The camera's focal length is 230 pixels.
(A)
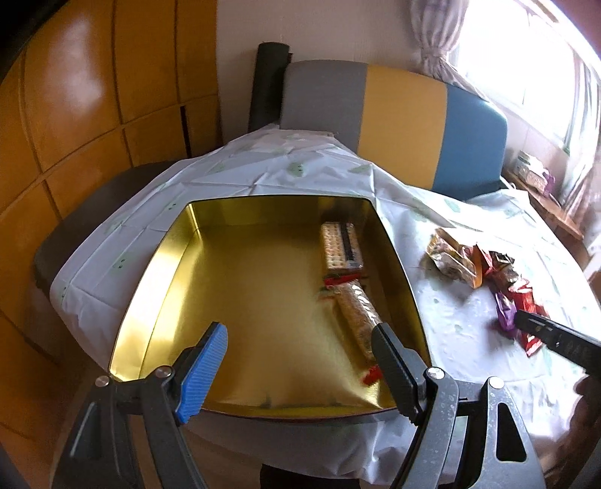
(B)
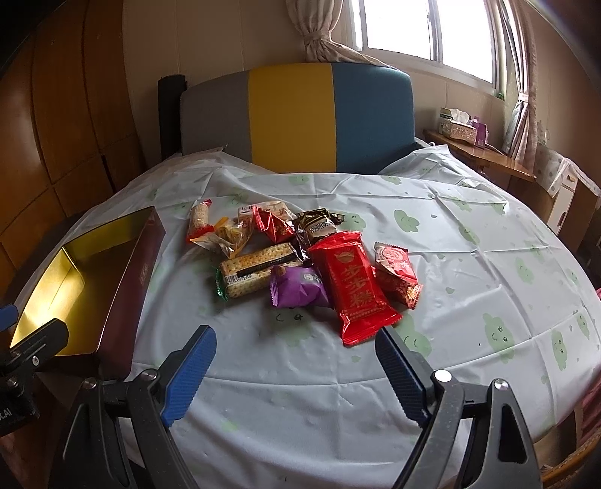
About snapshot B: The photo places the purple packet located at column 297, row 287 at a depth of 21.3 cm.
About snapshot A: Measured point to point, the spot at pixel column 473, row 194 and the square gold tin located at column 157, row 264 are 121.0 cm apart.
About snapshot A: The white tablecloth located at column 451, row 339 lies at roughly 21.5 cm from the camera.
